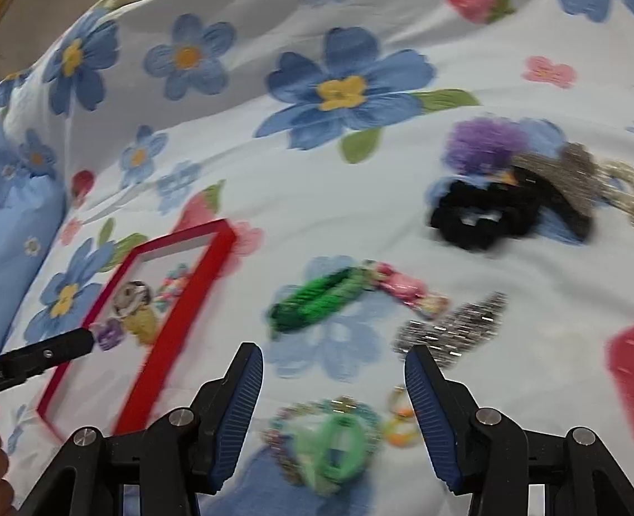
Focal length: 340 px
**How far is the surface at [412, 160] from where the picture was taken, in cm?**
33.0

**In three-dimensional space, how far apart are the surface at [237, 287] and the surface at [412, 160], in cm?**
21.3

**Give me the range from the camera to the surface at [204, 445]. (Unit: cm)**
6.9

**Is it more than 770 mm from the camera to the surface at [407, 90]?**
No.

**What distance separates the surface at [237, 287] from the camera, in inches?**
12.4

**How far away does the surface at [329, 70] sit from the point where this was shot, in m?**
0.499

